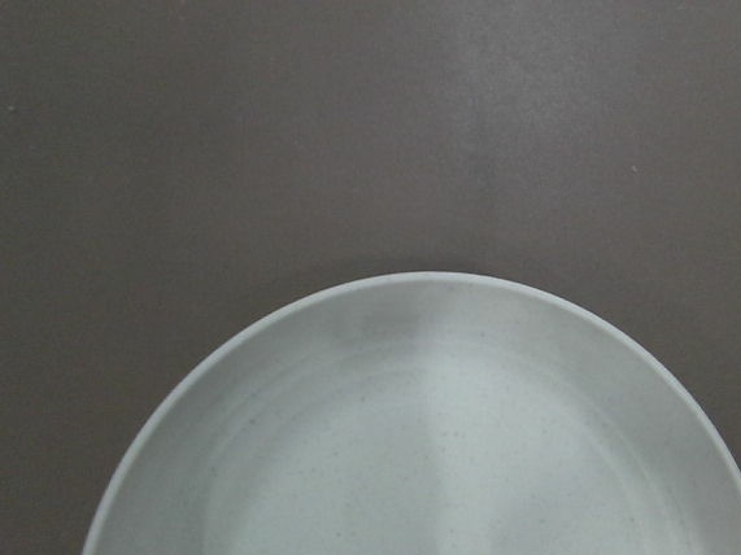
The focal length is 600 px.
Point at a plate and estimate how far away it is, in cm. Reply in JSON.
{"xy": [402, 433], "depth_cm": 19.5}
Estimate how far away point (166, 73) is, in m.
0.214
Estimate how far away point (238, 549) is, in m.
0.182
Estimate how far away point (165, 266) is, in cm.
20.2
